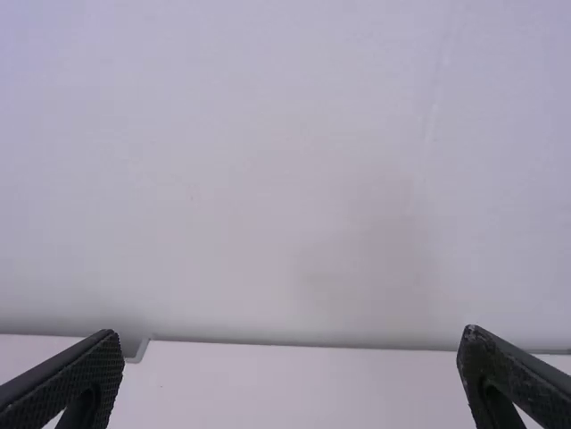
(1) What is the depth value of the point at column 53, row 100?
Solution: approximately 28.8 cm
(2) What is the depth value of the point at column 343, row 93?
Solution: approximately 26.9 cm
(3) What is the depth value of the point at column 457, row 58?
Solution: approximately 25.0 cm
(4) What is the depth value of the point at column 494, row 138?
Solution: approximately 28.2 cm
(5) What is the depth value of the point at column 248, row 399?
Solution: approximately 38.2 cm
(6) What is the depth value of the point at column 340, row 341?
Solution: approximately 44.5 cm
